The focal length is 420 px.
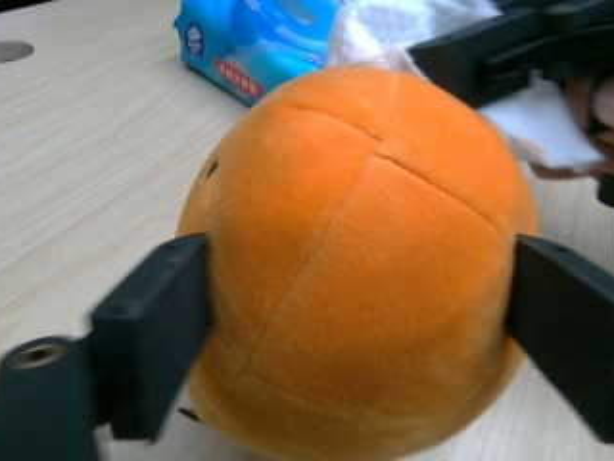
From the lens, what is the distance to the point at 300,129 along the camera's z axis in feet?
0.277

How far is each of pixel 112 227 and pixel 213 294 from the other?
171mm

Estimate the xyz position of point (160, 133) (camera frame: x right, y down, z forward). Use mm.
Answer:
(-106, -70, 302)

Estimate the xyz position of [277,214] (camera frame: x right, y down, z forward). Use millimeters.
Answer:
(-6, -3, 81)

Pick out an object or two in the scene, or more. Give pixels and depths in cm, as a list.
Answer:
- wipe (528, 116): 14.0 cm
- ball (355, 260): 7.8 cm

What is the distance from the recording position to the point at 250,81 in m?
0.314

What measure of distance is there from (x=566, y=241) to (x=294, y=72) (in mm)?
209

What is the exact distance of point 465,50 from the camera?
12.3cm

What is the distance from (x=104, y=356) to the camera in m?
0.062

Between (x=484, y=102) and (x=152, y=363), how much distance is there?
12.4cm

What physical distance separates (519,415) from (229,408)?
0.476ft

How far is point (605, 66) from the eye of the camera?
0.457 feet

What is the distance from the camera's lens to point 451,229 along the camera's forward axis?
80 millimetres

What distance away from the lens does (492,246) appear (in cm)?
8.3

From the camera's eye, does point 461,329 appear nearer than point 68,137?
Yes

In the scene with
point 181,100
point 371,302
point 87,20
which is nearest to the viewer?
point 371,302

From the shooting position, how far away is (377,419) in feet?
0.267
